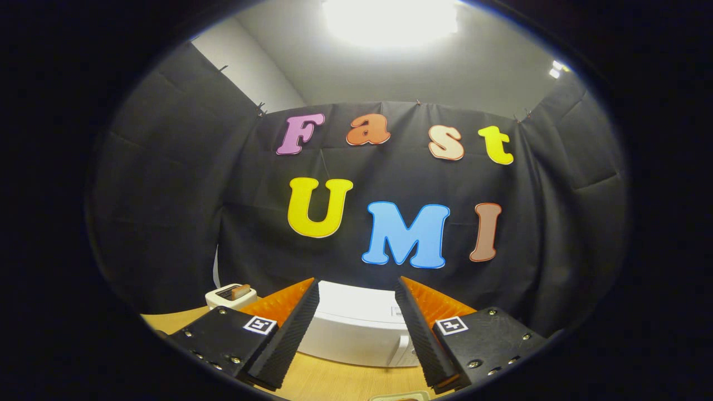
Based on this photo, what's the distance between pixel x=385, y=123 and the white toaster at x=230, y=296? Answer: about 1.111 m
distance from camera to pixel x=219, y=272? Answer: about 0.756 m
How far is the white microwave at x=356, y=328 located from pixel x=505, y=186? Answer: about 0.882 m
